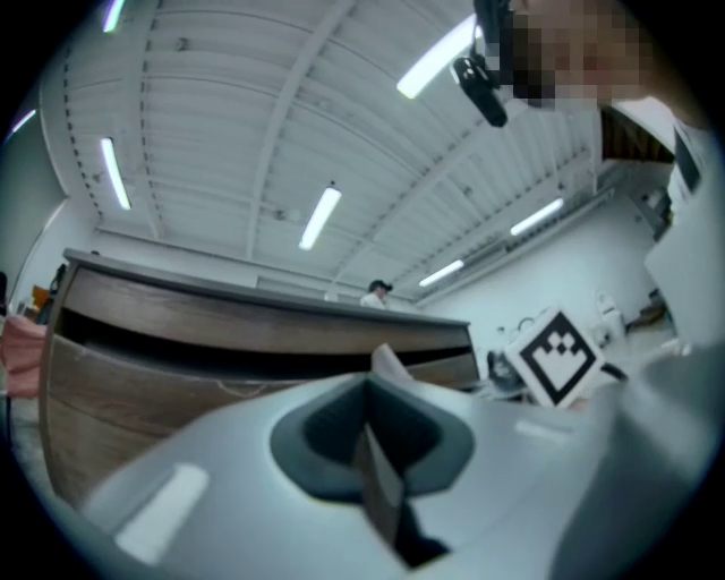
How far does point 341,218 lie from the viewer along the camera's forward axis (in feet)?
8.48

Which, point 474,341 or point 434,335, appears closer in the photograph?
point 434,335

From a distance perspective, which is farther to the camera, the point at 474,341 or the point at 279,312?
the point at 474,341

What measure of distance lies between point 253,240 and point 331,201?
5.206 feet

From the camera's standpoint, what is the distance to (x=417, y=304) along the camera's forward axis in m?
5.30

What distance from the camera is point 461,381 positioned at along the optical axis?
321mm

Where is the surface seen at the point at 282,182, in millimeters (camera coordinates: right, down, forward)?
(-1060, -1414, 1897)

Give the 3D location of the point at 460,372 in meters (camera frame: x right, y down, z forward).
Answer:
(0.217, 0.183, 0.330)

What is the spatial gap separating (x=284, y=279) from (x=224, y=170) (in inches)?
90.30

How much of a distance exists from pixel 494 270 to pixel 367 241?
340.5cm

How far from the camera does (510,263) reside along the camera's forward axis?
3.40 m

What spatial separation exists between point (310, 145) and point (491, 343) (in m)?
5.11

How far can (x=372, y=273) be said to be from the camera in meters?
4.17

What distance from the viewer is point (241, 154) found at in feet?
4.71

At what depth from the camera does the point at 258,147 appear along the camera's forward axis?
1.43 m

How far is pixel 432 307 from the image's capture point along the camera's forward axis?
5.09 m
